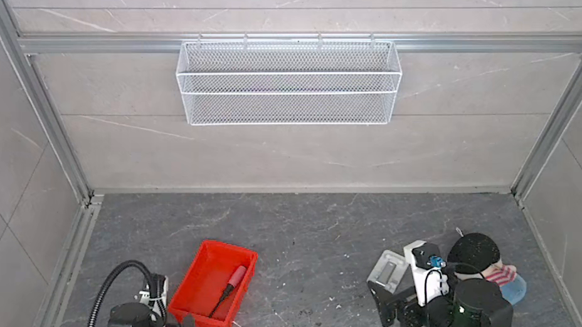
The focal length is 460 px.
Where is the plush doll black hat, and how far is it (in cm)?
(473, 251), 100.0 cm
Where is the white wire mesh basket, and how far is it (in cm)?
(214, 90), 95.9 cm
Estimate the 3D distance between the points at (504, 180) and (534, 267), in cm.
26.9
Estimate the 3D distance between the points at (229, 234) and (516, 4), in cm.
78.5
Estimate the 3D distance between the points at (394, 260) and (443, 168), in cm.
32.4
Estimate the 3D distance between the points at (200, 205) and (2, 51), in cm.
54.0
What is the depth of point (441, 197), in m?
1.230
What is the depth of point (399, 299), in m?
0.685
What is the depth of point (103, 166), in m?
1.199
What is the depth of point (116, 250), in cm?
111.7
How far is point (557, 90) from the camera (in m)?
1.046
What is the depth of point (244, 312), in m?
1.007
